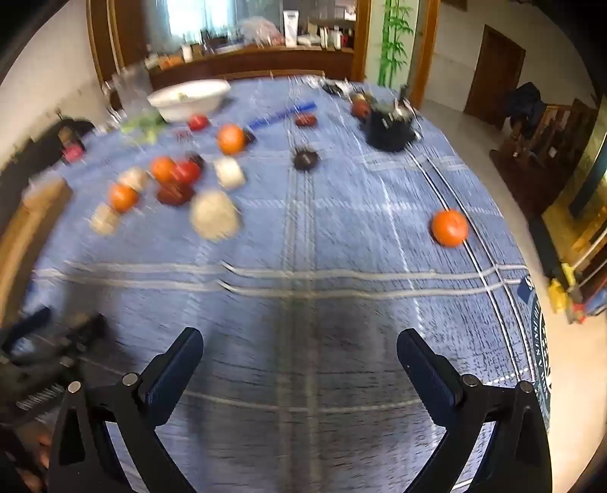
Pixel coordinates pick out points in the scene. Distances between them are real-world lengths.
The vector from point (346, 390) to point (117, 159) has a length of 47 cm.
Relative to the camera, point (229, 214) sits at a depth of 16 cm.
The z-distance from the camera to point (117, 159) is 29 cm.
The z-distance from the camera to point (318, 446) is 10 cm.
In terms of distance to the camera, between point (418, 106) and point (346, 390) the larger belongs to point (418, 106).
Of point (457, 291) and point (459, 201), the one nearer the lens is point (457, 291).
